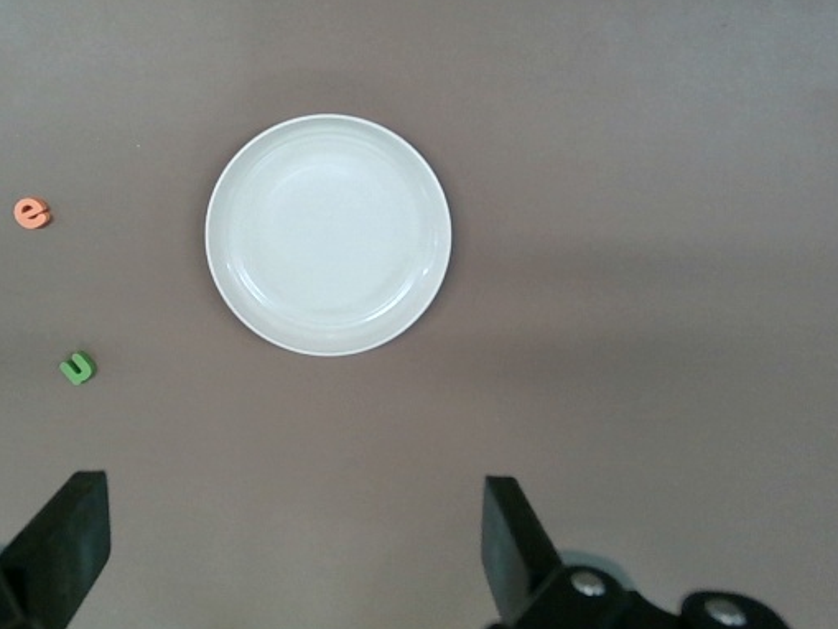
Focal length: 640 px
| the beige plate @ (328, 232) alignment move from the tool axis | Right by 0 cm and up by 4 cm |
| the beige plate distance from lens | 53 cm |
